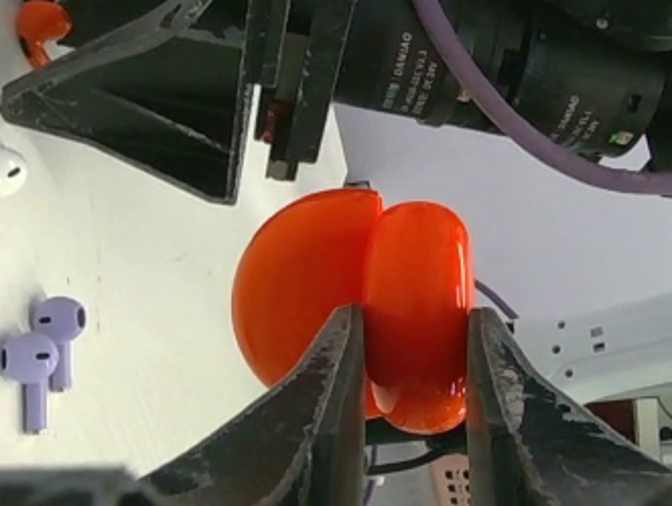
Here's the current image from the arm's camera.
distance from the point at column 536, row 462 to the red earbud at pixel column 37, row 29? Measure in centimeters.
Best guess: 25.3 cm.
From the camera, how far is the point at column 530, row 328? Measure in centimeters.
Around 54.0 cm.
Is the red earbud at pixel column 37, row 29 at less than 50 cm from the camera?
Yes.
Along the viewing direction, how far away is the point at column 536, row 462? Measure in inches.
The depth is 3.0 in.
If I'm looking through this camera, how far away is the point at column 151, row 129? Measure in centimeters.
Estimated at 25.7 cm.
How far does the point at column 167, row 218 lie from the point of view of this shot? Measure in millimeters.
I'd say 377 mm.
